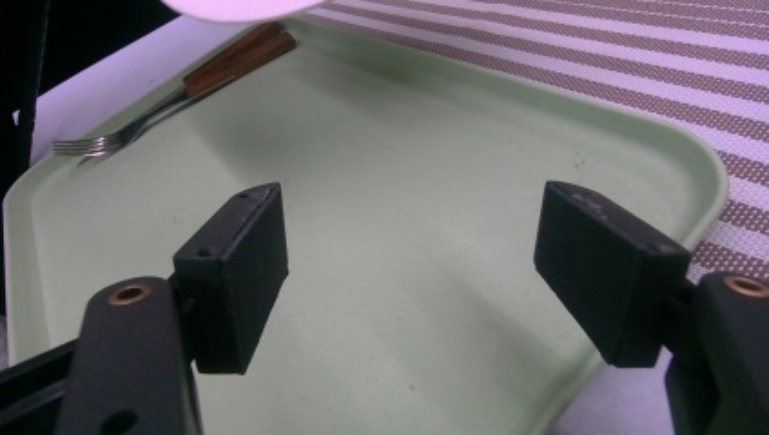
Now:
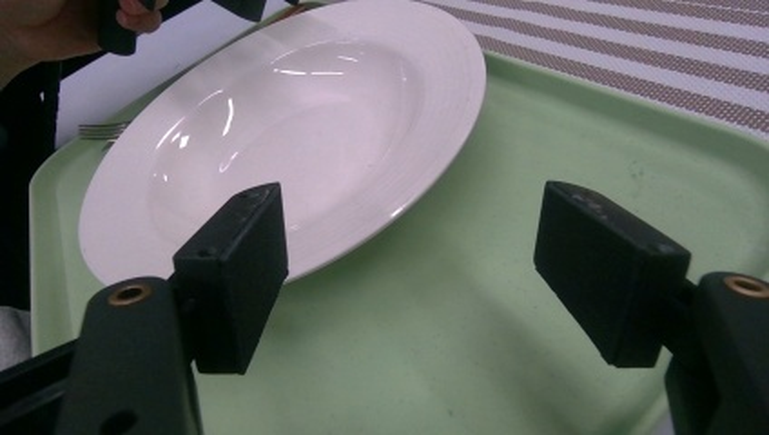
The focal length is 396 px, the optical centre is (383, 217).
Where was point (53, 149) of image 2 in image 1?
[27, 167]
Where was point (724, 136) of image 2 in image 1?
[652, 127]
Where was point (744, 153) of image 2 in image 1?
[668, 141]
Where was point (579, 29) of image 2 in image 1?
[530, 36]
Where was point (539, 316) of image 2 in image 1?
[495, 294]
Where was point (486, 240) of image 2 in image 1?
[448, 229]
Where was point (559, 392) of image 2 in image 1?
[512, 360]
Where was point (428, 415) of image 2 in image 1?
[396, 390]
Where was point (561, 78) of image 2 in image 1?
[512, 81]
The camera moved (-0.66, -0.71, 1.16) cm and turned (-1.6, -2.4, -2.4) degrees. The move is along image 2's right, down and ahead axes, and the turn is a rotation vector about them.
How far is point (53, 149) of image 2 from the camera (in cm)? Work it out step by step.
In image 1: (27, 167)
Lens distortion: small
Without the rotation = (27, 167) rotated by (1.6, 2.4, 2.4) degrees = (57, 144)
Disparity in y = 144 - 149 = -5 px, too small to triangulate
Depth by eye ≈ 35.1 cm
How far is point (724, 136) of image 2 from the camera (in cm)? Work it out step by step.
In image 1: (652, 127)
Lens distortion: small
Without the rotation = (652, 127) rotated by (1.6, 2.4, 2.4) degrees = (683, 125)
Disparity in x = 683 - 724 = -41 px
Pixels from centre = 683 - 383 = 300 px
Depth = (focal length · move right - pixels from centre · move ahead) / disparity = (396 · (-0.66) - 300 · 1.16) / (-41) = (-261.36 - 348) / (-41) = -609.36 / (-41) = 14.9 cm
